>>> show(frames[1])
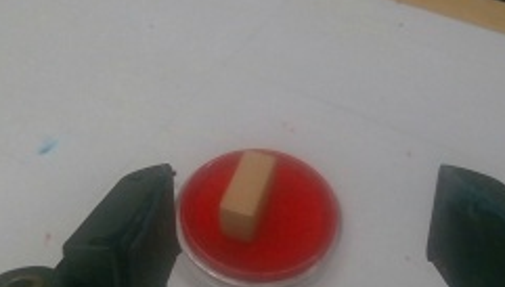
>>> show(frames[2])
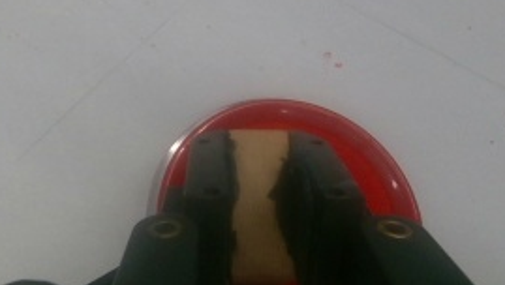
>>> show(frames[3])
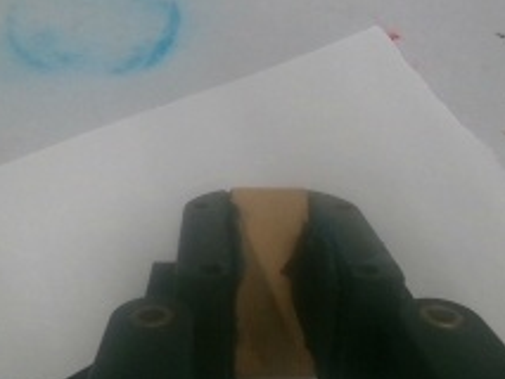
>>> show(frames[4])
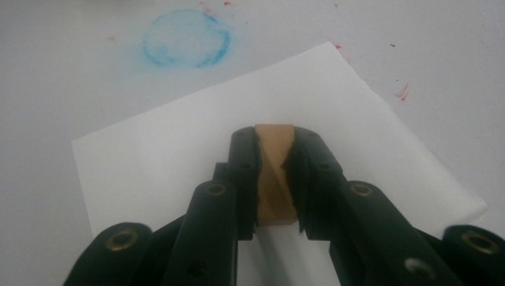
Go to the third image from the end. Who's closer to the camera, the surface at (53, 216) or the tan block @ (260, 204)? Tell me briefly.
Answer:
The nearer one is the tan block @ (260, 204).
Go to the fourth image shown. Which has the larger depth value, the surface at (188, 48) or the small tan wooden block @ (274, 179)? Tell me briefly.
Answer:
Farther: the surface at (188, 48)
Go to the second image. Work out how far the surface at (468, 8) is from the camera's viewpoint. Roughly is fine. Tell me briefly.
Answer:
8 inches or so.
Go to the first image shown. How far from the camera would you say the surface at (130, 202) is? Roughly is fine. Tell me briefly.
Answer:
Close to 3 inches.
